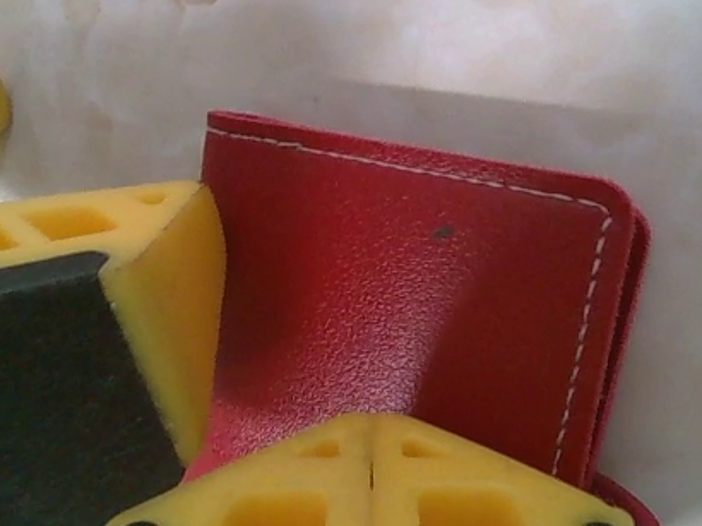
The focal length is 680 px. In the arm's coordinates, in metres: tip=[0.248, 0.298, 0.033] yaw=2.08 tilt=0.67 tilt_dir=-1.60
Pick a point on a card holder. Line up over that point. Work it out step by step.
Card holder: at (404, 273)
Spot straight below the gripper: (406, 424)
Error right in the picture ≈ -0.001 m
Error up in the picture ≈ 0.022 m
Picture right, in the arm's axes = (cos(yaw), sin(yaw)) = (cos(2.08), sin(2.08)) = (-0.487, 0.873)
Picture up, in the arm's axes = (-sin(yaw), cos(yaw)) = (-0.873, -0.487)
Move = error right × picture right + error up × picture up = -0.001 × (-0.487, 0.873) + 0.022 × (-0.873, -0.487) = (-0.019, -0.012) m
New position = tip + move = (0.248, 0.298) + (-0.019, -0.012) = (0.229, 0.286) m
Length of the move = √((-0.019)² + (-0.012)²) = 0.022 m
Lined up before the move (within 0.02 m)? 0.022 ≥ 0.02, so no
